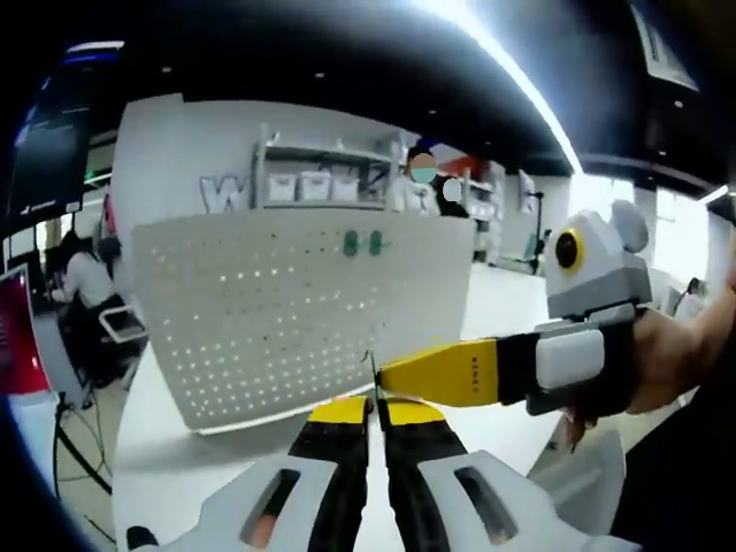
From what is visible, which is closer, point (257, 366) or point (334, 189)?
point (257, 366)

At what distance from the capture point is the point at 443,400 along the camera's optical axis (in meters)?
0.083

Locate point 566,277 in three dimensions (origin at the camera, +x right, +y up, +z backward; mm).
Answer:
(124, 2, -120)

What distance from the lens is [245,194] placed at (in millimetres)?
2348

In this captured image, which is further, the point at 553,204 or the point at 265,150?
the point at 553,204

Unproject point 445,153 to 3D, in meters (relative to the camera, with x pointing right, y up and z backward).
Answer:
(1.289, 2.249, -3.750)

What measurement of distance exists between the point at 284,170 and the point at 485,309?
2447mm

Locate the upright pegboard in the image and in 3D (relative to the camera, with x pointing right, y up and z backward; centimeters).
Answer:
[288, 316], at (-13.3, -5.6, -36.8)

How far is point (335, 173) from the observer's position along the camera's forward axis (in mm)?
2797

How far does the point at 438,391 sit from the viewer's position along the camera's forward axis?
0.276 ft

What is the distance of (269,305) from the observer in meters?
0.346

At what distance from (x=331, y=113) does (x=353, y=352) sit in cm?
323.5

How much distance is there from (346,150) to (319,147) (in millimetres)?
319

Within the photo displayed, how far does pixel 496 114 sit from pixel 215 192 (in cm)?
380.1

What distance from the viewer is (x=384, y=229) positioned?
0.434m

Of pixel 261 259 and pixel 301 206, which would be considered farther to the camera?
pixel 301 206

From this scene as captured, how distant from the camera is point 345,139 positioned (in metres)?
2.851

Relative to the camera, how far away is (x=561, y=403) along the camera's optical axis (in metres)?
0.075
